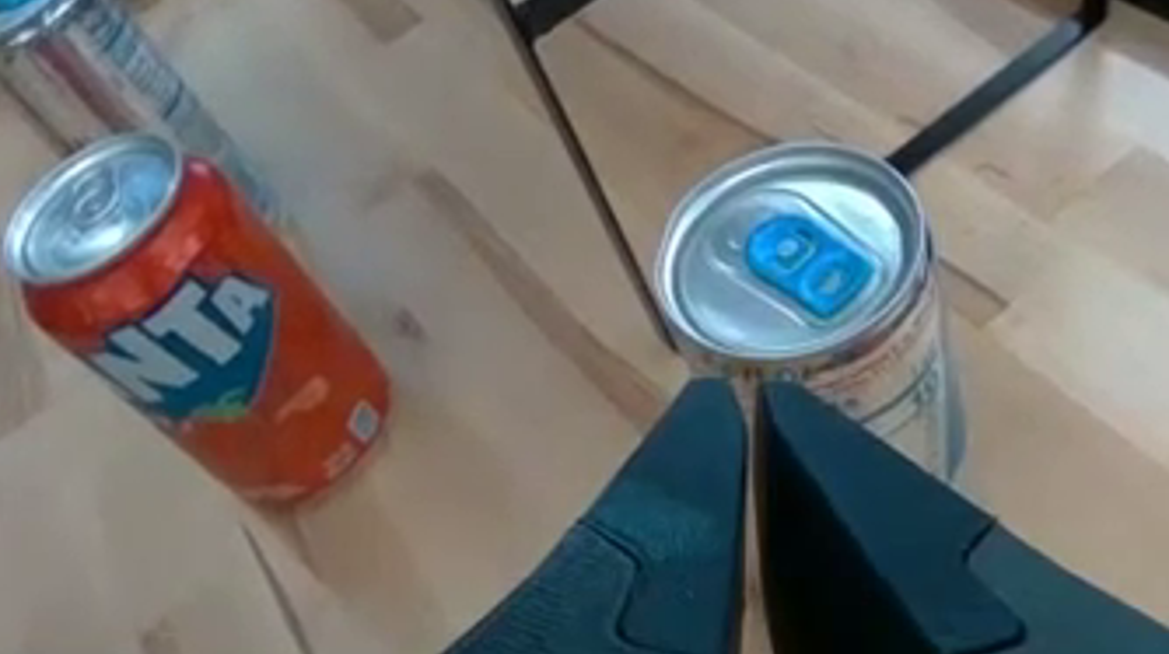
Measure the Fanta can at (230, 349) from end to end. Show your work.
Real span ≈ 12.9 cm
Edges: (52, 171), (349, 468)
Apparent span = √((349 - 52)² + (468 - 171)²) = 420 px
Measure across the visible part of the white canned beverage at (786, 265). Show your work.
Real span ≈ 5.6 cm
Edges: (672, 216), (942, 332)
Apparent span = √((942 - 672)² + (332 - 216)²) = 294 px
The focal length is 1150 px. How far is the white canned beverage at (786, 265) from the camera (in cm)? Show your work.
Distance from the camera = focal length × real span / apparent span = 1150 × 5.6 / 294 = 21.9 cm
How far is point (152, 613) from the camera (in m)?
0.37
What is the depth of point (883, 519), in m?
0.08
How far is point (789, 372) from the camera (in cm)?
20.0
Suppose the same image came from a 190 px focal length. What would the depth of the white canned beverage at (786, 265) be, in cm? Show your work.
Distance from the camera = focal length × real span / apparent span = 190 × 5.6 / 294 = 3.6 cm
